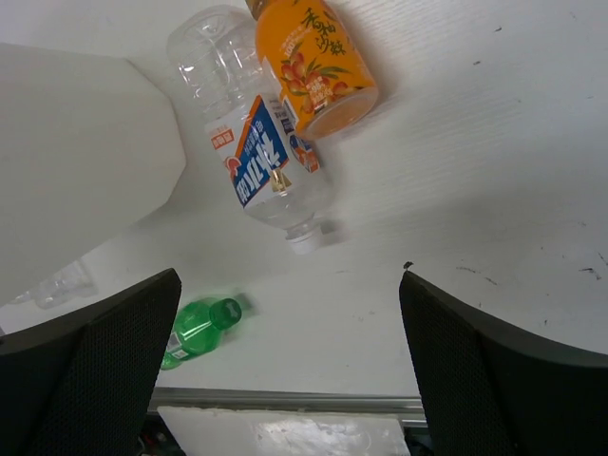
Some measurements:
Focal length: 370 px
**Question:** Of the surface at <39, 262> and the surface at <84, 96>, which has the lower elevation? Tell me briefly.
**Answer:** It's the surface at <84, 96>.

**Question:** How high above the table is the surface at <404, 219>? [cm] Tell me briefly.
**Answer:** It's 0.0 cm up.

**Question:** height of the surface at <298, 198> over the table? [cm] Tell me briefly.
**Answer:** Its height is 5.6 cm.

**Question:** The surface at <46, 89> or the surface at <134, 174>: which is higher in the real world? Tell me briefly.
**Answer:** It's the surface at <46, 89>.

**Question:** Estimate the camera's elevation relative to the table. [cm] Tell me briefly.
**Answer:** The camera is at 30.3 cm.

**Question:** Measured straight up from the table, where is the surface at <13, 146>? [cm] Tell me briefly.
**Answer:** Its height is 16.6 cm.

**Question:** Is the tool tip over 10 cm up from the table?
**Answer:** yes

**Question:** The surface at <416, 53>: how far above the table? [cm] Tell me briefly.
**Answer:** It's 0.0 cm up.

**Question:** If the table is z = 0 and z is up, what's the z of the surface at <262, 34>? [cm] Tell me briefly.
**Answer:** It's 5.5 cm up.

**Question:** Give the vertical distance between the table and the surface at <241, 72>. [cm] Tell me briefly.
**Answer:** It's 5.3 cm up.

